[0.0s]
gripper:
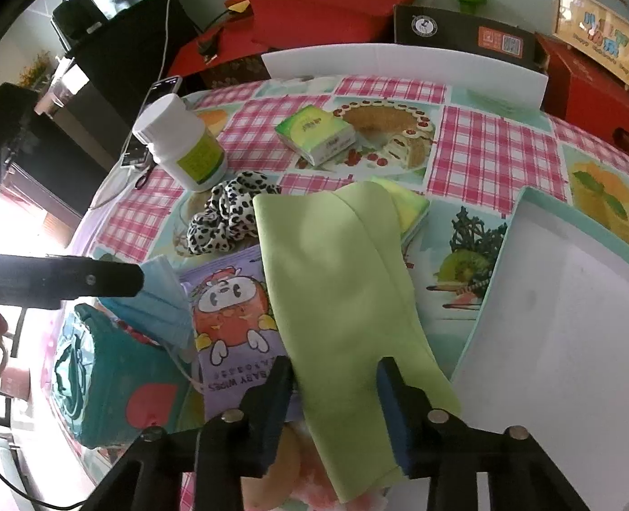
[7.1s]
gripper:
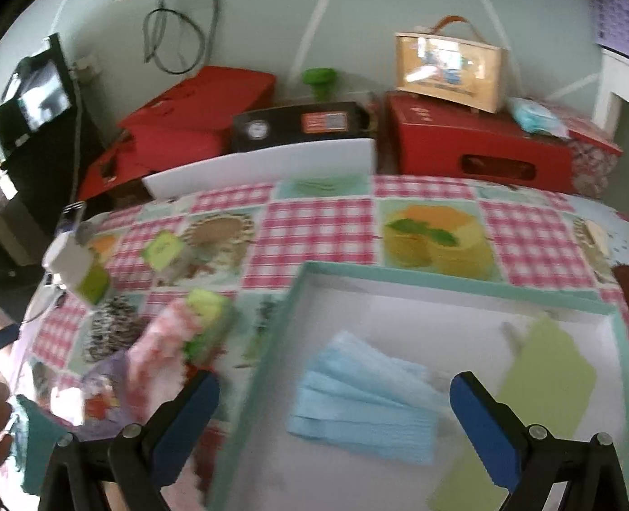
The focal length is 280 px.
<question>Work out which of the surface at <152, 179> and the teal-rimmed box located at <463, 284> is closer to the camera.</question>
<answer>The teal-rimmed box located at <463, 284></answer>
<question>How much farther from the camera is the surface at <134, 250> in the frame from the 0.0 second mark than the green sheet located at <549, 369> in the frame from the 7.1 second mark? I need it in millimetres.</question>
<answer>126 millimeters</answer>
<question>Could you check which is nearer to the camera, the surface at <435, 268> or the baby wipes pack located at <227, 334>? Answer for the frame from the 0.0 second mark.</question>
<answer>The baby wipes pack located at <227, 334></answer>
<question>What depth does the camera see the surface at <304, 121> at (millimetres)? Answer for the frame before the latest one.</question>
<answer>Around 233 millimeters</answer>
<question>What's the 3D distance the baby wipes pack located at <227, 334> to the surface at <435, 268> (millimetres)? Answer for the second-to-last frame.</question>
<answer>Around 129 millimeters</answer>
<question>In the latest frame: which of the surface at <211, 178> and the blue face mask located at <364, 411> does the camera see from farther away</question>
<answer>The surface at <211, 178></answer>
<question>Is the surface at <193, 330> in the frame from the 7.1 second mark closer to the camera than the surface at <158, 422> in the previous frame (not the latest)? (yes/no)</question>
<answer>No</answer>
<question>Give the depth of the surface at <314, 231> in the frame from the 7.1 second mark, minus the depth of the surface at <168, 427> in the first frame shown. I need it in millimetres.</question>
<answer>132 millimeters</answer>
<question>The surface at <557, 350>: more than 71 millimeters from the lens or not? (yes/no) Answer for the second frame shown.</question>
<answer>Yes</answer>
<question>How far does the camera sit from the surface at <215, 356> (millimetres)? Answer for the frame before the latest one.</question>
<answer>Around 121 millimeters</answer>
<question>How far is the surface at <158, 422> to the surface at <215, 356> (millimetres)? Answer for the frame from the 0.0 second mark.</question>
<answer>Around 89 millimeters</answer>
